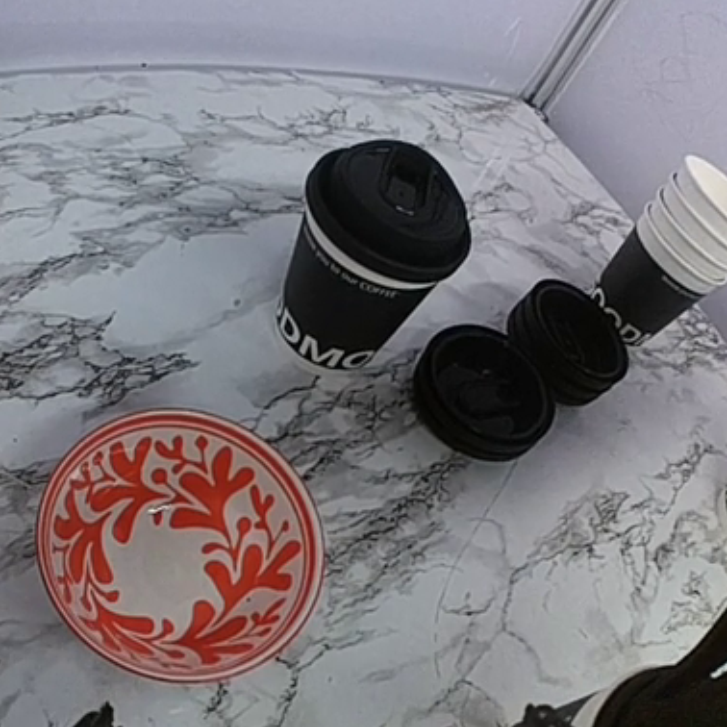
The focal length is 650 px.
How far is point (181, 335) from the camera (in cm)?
37.0
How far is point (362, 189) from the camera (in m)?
0.294
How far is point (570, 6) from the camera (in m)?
0.675
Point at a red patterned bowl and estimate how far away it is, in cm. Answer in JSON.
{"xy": [179, 531], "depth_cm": 29.1}
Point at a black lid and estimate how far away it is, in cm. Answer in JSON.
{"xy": [385, 202], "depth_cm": 29.6}
